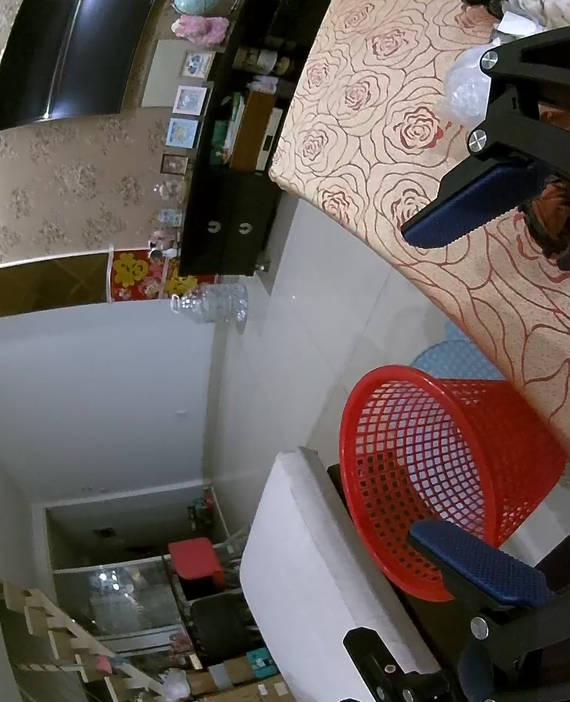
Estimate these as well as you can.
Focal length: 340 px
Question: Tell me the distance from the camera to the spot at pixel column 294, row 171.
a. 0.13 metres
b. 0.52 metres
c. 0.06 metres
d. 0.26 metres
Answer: b.

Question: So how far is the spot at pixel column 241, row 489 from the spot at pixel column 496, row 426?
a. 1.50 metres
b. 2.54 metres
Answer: b.

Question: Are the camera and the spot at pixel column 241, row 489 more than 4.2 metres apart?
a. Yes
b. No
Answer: b.

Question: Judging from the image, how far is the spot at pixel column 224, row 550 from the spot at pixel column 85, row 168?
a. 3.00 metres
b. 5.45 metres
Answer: a.

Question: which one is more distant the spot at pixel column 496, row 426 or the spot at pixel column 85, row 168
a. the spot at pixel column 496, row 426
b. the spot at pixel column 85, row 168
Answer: b.

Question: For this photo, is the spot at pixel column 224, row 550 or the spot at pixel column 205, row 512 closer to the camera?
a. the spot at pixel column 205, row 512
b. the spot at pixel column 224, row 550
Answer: b.

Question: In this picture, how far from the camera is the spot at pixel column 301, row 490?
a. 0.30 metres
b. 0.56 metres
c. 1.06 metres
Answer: b.

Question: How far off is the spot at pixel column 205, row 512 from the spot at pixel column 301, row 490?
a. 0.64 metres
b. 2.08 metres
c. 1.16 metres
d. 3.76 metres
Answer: d.

